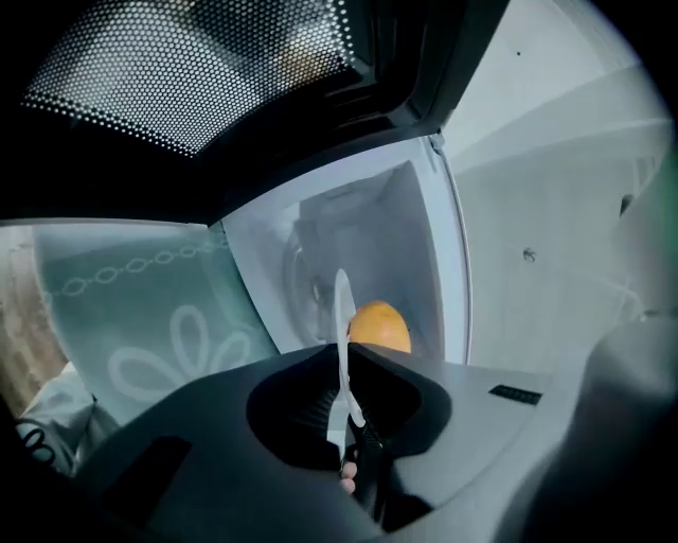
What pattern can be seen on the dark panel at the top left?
It has a dense grid of small round dots, like a perforated mesh screen.
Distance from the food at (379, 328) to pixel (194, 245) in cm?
approx. 17.8 cm
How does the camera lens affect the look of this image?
The wide-angle lens bends straight lines and leaves dark, rounded corners around the view.
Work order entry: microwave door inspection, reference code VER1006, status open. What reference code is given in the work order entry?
VER1006
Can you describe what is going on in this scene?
A gripper is held in front of an open, light-colored compartment that looks like the inside of a microwave, with its dark door swung open above. A rounded orange-brown item sits near the gripper's tip. A pale green surface with white line designs is on the left, and a pale wall or panel is on the right.
